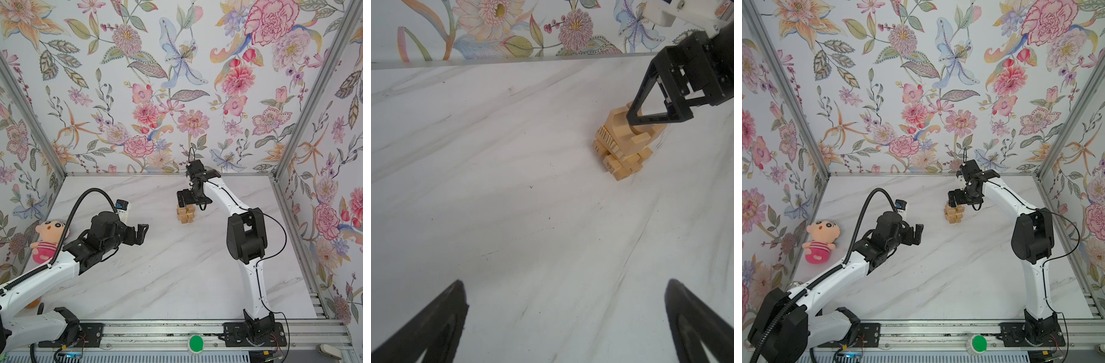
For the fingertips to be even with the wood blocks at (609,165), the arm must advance 0.233 meters.
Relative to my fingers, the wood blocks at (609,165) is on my right.
